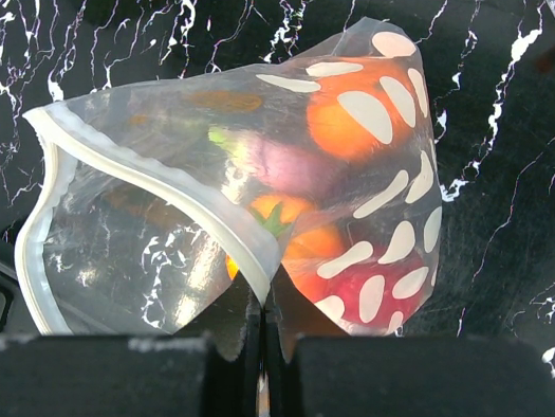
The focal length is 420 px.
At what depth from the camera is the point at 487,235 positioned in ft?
1.101

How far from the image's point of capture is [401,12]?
0.344 metres

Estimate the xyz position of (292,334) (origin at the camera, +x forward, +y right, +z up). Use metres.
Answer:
(0.078, 0.003, -0.024)

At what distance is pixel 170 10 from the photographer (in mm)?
393

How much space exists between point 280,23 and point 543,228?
277 mm

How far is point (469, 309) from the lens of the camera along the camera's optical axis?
0.341m

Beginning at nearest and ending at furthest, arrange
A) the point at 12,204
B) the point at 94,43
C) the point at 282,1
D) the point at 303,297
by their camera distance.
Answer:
the point at 303,297
the point at 282,1
the point at 94,43
the point at 12,204

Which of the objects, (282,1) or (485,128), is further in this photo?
(282,1)

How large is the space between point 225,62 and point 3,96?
26.0cm

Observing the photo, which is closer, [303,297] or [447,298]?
[303,297]

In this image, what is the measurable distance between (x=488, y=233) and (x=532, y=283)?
0.165ft

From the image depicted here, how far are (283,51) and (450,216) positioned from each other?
0.202 meters

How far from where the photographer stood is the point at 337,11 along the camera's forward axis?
357 mm

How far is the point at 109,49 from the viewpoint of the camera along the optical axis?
0.410m

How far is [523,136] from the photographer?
1.073ft

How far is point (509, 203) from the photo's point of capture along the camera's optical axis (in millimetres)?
331

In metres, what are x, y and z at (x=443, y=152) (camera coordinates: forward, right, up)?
(0.342, 0.136, 0.046)

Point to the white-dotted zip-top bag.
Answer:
[127, 248]
